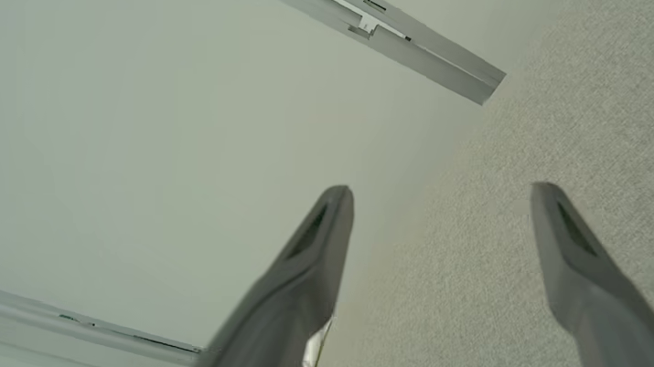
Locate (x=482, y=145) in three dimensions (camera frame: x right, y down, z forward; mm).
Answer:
(140, -34, 390)

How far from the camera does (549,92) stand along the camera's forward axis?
30.9 centimetres

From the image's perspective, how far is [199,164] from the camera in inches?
37.28

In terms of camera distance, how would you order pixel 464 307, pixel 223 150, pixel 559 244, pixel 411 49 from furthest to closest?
pixel 223 150 → pixel 411 49 → pixel 464 307 → pixel 559 244

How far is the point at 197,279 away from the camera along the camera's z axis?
1165 millimetres

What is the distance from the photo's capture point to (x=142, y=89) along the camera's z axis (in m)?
0.861

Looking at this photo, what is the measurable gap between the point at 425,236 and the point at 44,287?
1.148m

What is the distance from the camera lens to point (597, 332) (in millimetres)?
68

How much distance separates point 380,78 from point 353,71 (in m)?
0.046

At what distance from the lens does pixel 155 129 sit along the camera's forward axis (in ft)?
2.986

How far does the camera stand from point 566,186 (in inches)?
9.70

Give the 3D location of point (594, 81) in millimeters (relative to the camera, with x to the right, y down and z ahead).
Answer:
(169, -65, 259)

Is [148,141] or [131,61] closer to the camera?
[131,61]

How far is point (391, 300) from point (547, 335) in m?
0.233

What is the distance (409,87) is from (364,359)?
0.473 m

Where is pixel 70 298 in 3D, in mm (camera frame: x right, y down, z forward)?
(-617, 281, 1274)

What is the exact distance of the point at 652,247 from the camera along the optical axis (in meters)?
0.176

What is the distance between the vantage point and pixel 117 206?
1.050 m

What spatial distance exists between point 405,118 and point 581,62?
1.728ft

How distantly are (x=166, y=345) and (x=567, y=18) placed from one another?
131.6 cm

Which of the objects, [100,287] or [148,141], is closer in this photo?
[148,141]

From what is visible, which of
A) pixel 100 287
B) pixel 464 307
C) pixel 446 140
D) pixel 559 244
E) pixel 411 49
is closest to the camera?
pixel 559 244

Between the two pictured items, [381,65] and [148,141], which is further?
[148,141]
